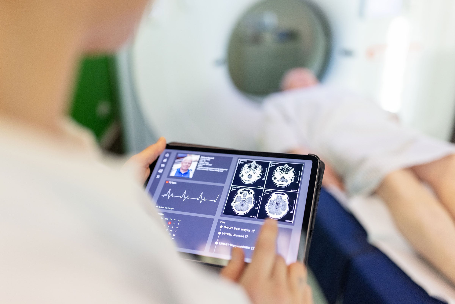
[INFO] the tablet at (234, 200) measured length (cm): 23
